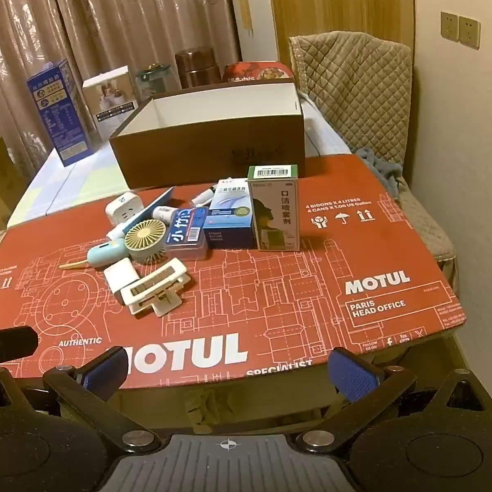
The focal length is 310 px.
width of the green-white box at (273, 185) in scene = 5.2 cm
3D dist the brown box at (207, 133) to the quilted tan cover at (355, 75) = 62.9 cm
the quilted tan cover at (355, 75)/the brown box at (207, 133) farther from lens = The quilted tan cover
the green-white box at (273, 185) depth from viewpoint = 32.4 cm
